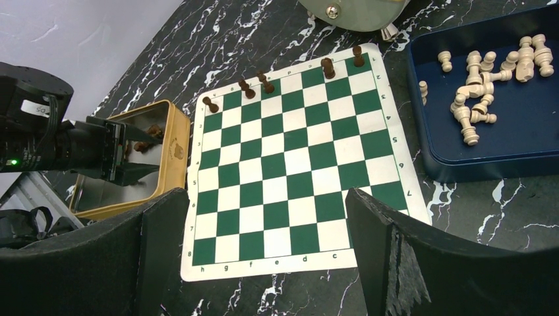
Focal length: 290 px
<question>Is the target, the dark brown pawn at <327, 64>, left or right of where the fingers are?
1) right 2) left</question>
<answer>1</answer>
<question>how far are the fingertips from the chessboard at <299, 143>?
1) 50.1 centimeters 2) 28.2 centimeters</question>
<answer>2</answer>
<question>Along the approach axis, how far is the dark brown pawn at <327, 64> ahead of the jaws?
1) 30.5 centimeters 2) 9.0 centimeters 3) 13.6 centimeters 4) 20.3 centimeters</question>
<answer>1</answer>
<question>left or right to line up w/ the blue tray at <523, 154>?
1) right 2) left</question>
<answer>1</answer>
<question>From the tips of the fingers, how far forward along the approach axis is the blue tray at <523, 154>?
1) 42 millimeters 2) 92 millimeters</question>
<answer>2</answer>
